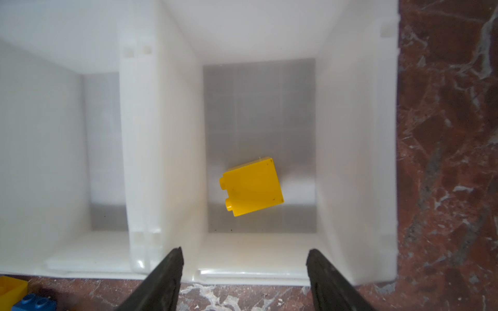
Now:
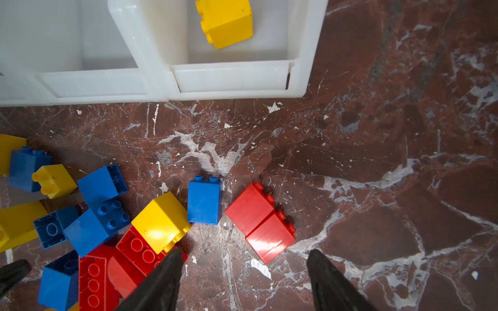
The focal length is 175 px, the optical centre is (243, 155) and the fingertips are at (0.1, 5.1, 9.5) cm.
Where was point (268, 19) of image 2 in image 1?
[294, 174]
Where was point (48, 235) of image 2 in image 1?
out of view
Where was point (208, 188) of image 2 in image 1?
out of view
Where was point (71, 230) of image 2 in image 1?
out of view
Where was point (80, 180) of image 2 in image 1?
out of view
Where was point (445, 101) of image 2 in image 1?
[489, 266]
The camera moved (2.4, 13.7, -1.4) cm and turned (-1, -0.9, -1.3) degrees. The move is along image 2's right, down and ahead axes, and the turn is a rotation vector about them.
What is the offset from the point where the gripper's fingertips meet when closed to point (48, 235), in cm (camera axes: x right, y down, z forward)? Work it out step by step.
In image 1: out of view, so can't triangulate
Depth by eye ≈ 19.5 cm
Right of the camera ≈ -21.8 cm
Down from the camera ≈ 8.3 cm
Offset = (right, down, depth) - fingertips = (-21.8, 8.3, 19.5) - (0.1, 5.1, 9.5) = (-21.9, 3.2, 10.0) cm
Between the fingers? no
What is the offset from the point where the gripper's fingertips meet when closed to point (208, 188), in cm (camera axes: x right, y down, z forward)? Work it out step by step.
In image 1: out of view, so can't triangulate
Depth by eye ≈ 17.3 cm
Right of the camera ≈ -3.5 cm
Down from the camera ≈ 3.0 cm
Offset = (right, down, depth) - fingertips = (-3.5, 3.0, 17.3) - (0.1, 5.1, 9.5) = (-3.6, -2.1, 7.8) cm
Between the fingers? no
